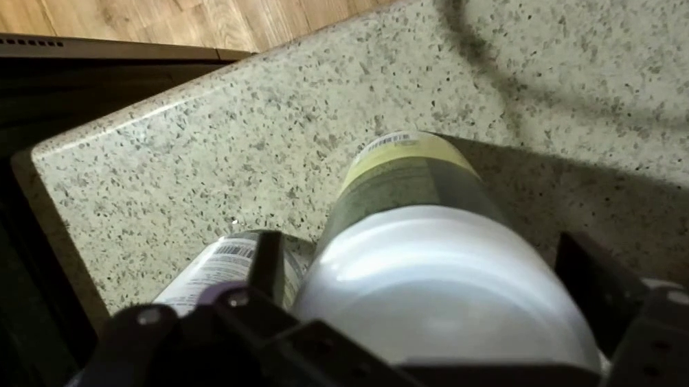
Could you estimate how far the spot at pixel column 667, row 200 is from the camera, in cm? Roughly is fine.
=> about 32 cm
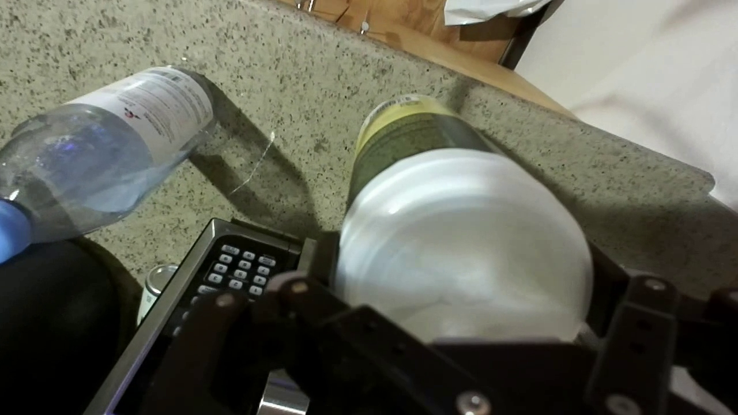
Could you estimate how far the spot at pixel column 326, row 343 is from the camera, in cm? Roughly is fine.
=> about 9 cm
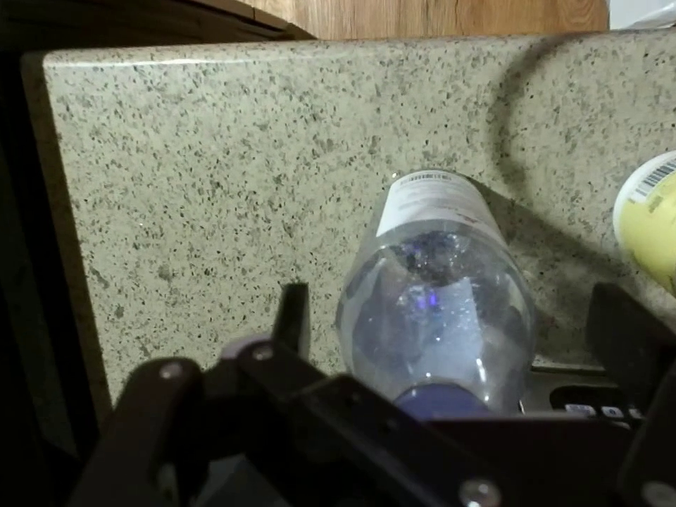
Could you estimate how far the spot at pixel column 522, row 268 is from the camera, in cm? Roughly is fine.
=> about 37 cm
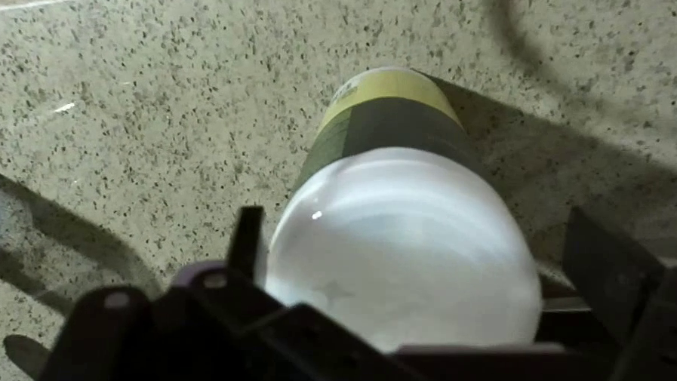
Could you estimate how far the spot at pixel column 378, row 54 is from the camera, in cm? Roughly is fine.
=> about 35 cm
